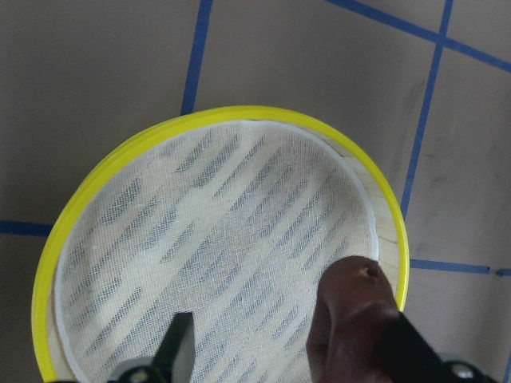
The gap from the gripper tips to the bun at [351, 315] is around 39 millimeters.
